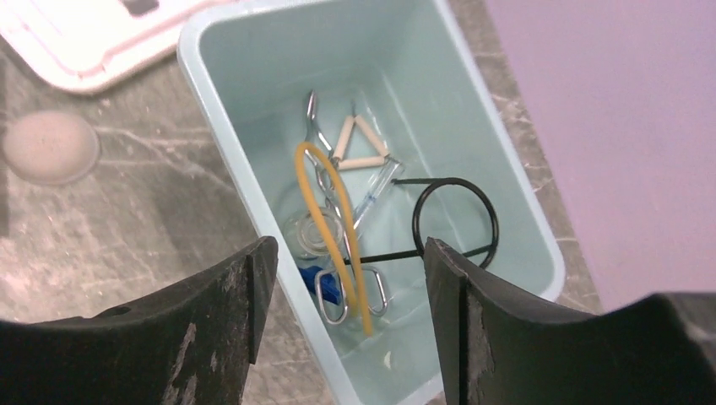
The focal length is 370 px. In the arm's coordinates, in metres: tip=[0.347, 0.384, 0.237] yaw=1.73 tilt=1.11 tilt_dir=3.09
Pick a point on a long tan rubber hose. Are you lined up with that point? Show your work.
Long tan rubber hose: at (304, 147)
Where the gripper would land if lowered vertically: (271, 262)
Offset right in the image: about 0.014 m
Offset up in the image: about 0.098 m
Image right, in the arm's axes = (cos(yaw), sin(yaw)) = (cos(1.73), sin(1.73)) = (-0.159, 0.987)
Image up, in the arm's axes = (-sin(yaw), cos(yaw)) = (-0.987, -0.159)
Move = offset right * image right + offset up * image up = 0.014 * (-0.159, 0.987) + 0.098 * (-0.987, -0.159) = (-0.099, -0.002) m
New position = tip + move = (0.347, 0.384) + (-0.099, -0.002) = (0.248, 0.382) m
Length of the move = sqrt((-0.099)^2 + (-0.002)^2) = 0.099 m
Lined up (within 0.02 m)? 0.099 >= 0.02, so no
